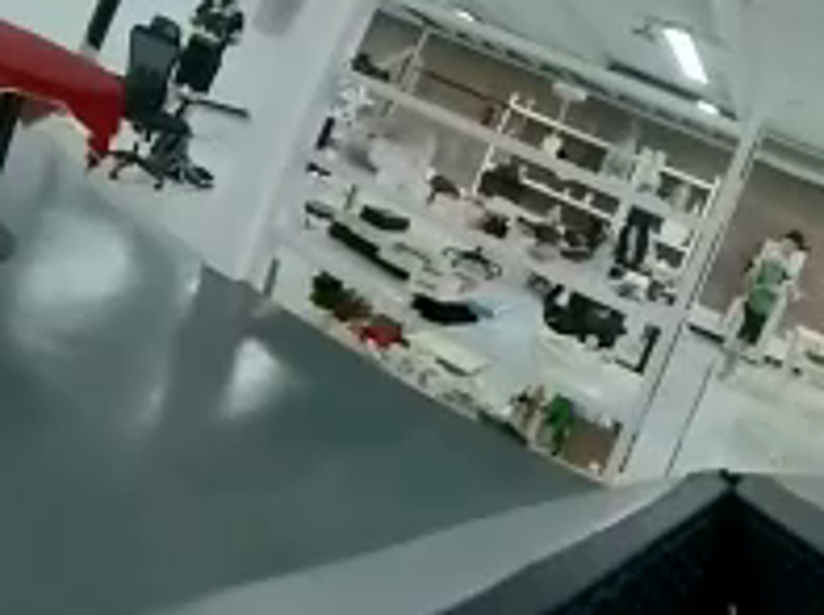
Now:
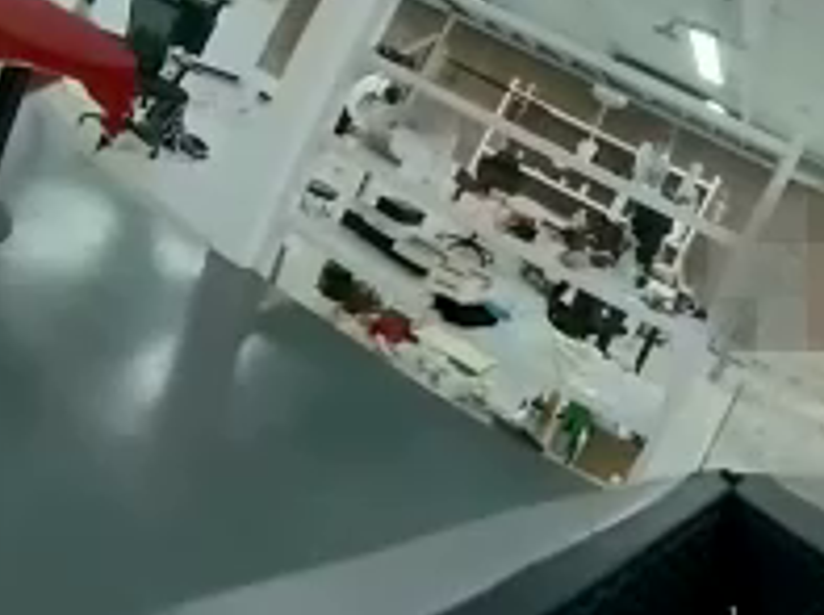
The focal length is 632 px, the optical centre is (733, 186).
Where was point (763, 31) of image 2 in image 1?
[738, 25]
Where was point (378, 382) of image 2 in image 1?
[368, 383]
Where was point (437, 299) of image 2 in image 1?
[416, 299]
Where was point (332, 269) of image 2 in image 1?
[323, 280]
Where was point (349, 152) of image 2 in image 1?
[332, 165]
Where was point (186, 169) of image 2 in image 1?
[191, 198]
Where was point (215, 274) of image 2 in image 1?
[209, 286]
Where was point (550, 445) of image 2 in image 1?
[534, 438]
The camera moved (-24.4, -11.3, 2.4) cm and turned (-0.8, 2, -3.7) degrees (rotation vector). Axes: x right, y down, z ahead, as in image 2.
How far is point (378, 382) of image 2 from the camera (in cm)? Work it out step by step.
Same point in image 1: (368, 383)
Lens distortion: too large to triangulate
Depth ≈ 231.7 cm
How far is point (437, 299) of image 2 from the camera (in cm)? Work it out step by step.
Same point in image 1: (416, 299)
Lens distortion: too large to triangulate
Depth ≈ 258.8 cm
